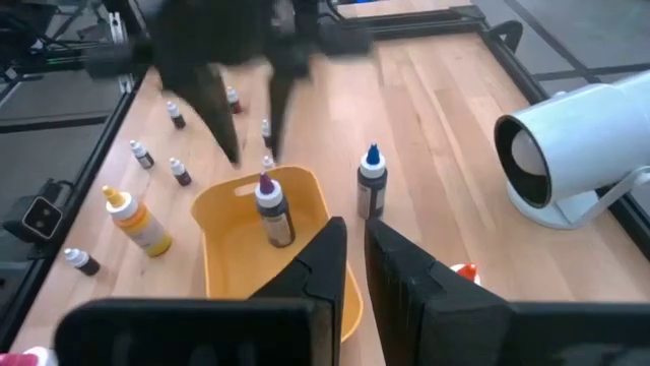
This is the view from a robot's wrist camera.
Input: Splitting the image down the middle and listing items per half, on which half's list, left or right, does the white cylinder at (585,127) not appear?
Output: Left.
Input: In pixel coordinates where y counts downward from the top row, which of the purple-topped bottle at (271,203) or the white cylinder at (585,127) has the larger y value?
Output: The purple-topped bottle.
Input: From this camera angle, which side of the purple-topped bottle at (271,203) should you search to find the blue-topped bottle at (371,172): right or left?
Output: Right.
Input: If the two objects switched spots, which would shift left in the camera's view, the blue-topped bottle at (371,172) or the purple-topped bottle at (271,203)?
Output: The blue-topped bottle.
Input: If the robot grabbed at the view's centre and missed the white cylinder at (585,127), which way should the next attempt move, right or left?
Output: Right.
